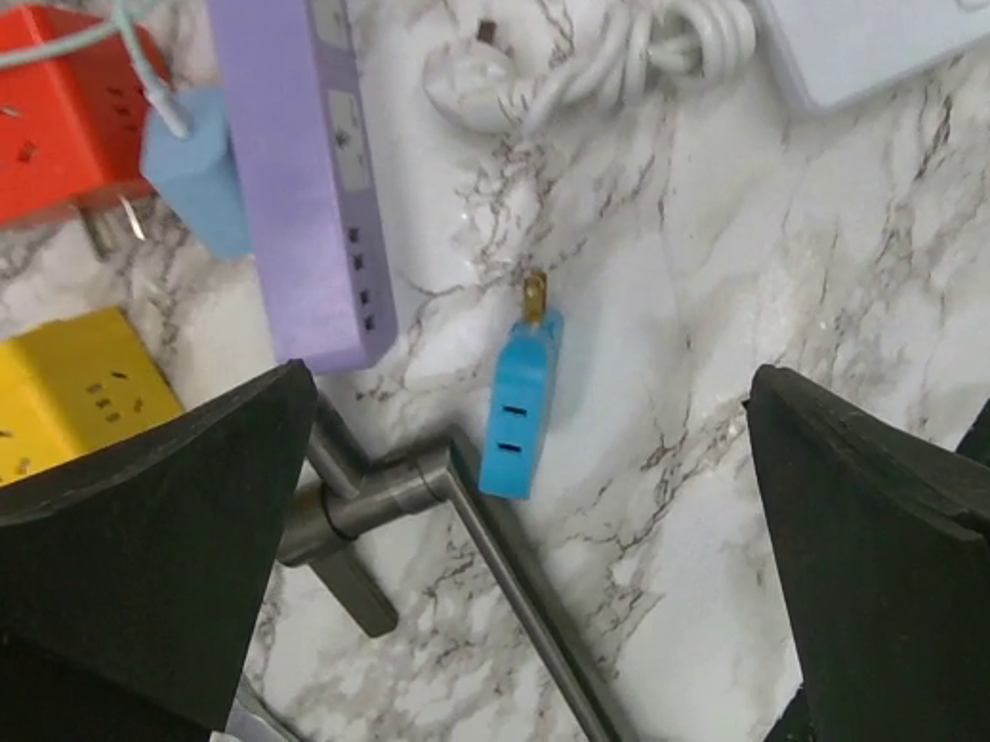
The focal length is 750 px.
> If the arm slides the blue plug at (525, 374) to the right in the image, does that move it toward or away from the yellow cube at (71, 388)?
away from
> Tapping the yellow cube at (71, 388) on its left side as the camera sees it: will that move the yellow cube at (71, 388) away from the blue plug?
no
